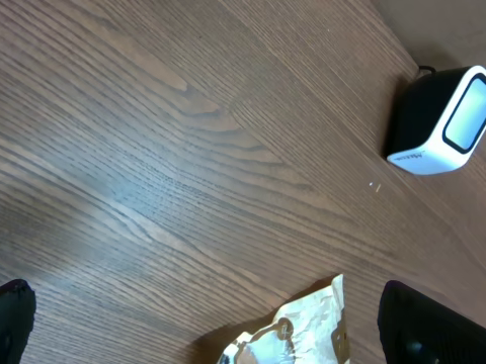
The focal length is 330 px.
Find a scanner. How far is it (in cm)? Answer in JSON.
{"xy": [444, 119], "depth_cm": 37.4}
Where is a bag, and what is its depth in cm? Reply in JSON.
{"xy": [298, 329], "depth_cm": 34.7}
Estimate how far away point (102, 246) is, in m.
0.263
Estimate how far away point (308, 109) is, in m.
0.367
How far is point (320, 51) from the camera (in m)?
0.375
